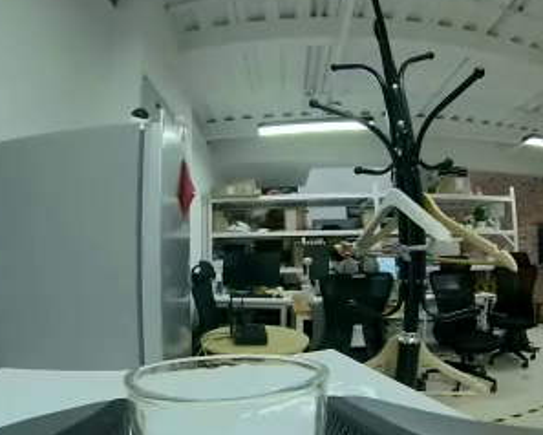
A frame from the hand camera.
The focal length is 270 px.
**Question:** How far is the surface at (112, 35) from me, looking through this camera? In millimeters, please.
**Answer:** ~1330 millimeters

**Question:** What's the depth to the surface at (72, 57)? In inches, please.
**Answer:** ~40.1 inches

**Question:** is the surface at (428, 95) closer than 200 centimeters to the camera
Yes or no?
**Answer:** No

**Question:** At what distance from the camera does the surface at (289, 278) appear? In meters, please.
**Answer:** ~3.103 meters

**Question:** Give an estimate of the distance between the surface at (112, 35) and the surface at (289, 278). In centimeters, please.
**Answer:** ~274.7 centimeters

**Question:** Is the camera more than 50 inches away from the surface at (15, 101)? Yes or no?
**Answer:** No

